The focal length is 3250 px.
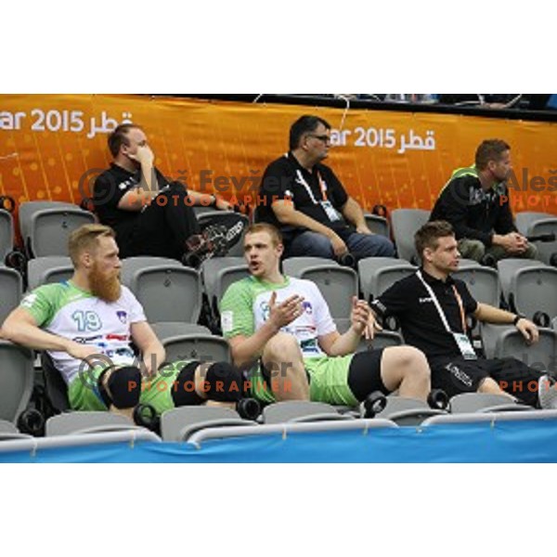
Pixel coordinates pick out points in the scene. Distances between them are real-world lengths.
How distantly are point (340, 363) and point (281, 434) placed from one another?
10.6 feet

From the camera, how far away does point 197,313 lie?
62.6 feet

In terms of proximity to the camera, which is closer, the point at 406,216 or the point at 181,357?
the point at 181,357

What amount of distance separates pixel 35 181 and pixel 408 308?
3.56 metres

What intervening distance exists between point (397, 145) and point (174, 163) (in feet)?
7.50

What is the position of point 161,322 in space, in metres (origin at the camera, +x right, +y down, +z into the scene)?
(-0.67, 0.25, 18.52)

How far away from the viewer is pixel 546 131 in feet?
82.4

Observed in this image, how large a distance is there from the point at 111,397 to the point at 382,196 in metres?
8.43

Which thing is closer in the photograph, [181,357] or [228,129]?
[181,357]

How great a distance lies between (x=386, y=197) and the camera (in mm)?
23922

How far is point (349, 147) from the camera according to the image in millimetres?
23687

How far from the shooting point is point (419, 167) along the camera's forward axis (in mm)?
24203

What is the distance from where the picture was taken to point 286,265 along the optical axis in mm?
19828

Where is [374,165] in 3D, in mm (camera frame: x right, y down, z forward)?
(705, -828, 23859)

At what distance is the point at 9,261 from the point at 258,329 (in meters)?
2.72

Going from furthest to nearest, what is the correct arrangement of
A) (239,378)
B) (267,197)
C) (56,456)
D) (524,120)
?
1. (524,120)
2. (267,197)
3. (239,378)
4. (56,456)

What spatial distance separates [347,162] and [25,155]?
10.7 feet

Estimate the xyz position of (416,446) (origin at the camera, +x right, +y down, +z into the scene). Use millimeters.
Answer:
(628, 767, 14805)

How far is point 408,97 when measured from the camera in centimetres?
2464

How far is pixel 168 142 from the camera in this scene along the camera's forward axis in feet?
73.1

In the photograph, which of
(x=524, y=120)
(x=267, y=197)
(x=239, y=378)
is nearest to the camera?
(x=239, y=378)

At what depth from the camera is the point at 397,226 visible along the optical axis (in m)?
22.9
